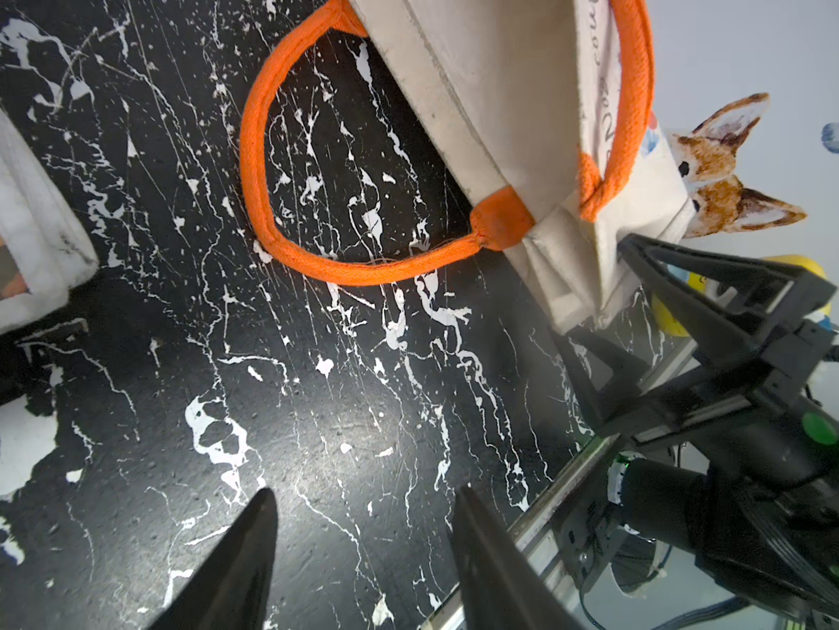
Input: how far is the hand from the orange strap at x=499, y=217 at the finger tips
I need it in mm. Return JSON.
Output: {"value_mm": 203}
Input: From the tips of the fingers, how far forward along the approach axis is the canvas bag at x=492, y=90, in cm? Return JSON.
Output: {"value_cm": 18.8}
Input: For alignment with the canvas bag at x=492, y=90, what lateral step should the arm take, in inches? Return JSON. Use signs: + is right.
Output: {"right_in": 3.1}
